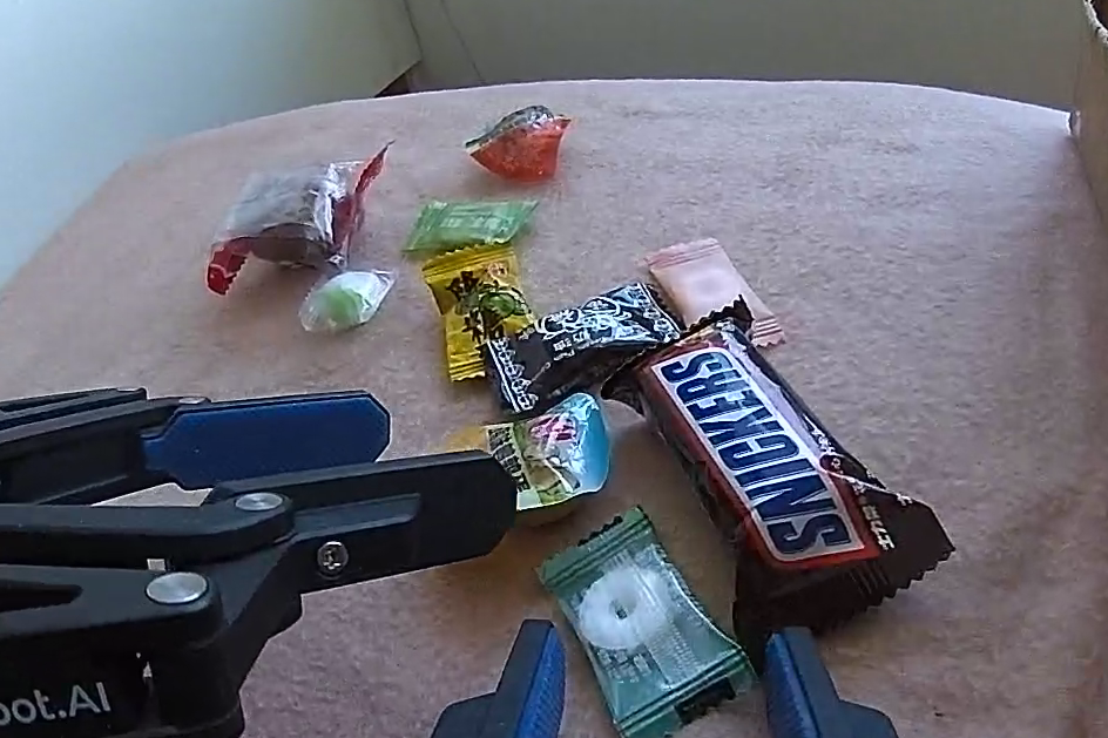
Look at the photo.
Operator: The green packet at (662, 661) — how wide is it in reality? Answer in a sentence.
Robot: I'd say 0.9 inches.
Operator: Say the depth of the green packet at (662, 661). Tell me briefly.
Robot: Roughly 5.0 inches.
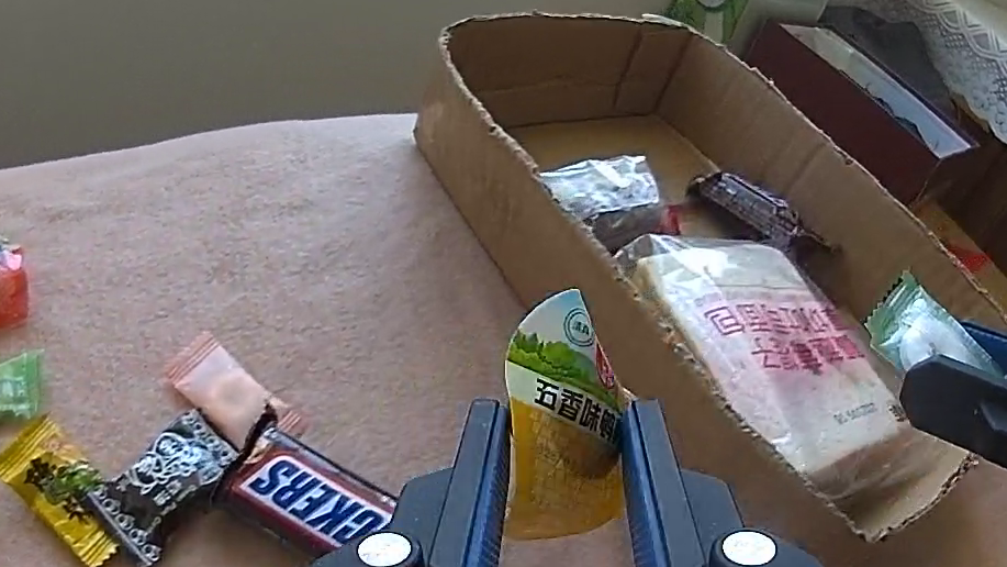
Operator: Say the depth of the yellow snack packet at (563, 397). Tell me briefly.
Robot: Roughly 4.4 inches.
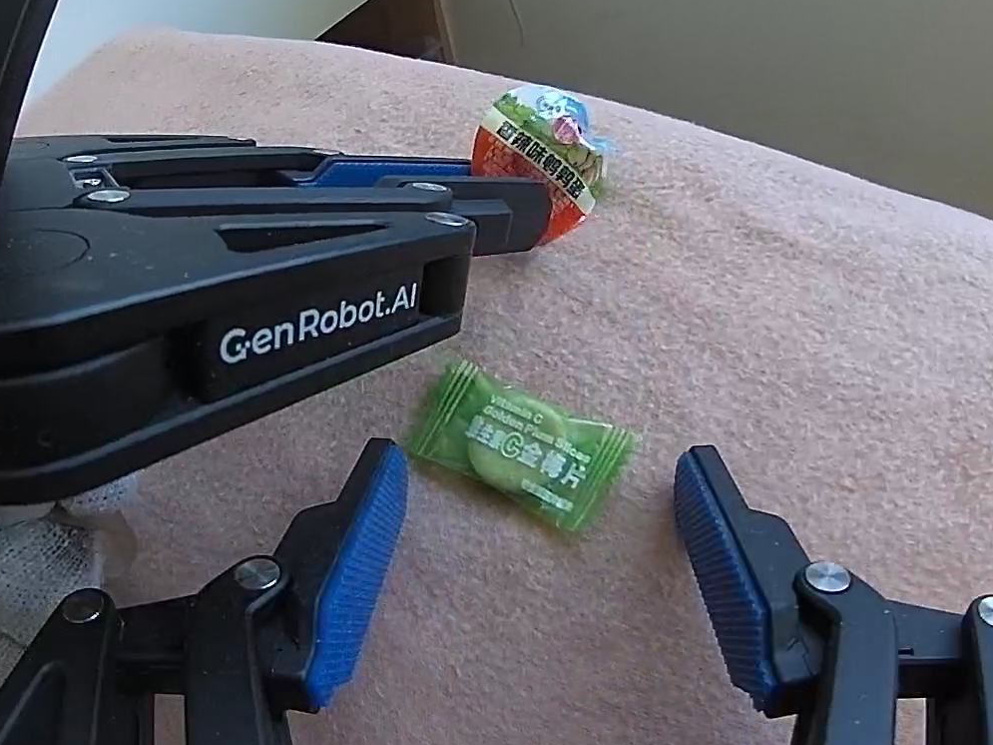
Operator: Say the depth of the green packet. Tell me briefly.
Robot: Roughly 5.1 inches.
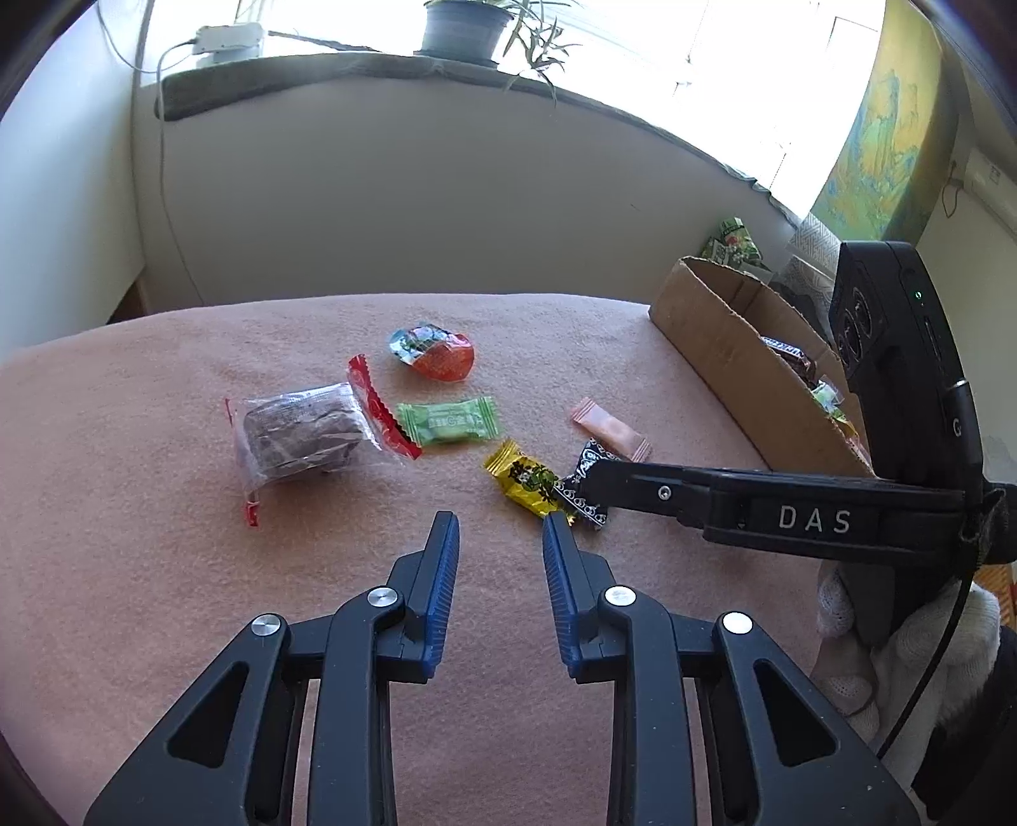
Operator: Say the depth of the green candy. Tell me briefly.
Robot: Roughly 7.5 inches.
